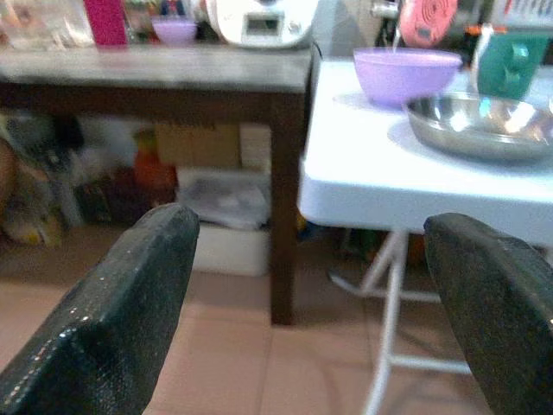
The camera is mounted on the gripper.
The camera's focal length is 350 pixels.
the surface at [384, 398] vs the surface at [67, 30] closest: surface at [384, 398]
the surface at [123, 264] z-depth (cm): 6.6
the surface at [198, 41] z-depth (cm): 115.1
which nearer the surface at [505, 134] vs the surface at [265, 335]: surface at [505, 134]
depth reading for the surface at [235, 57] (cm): 87.1
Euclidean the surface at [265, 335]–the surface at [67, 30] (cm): 119.2
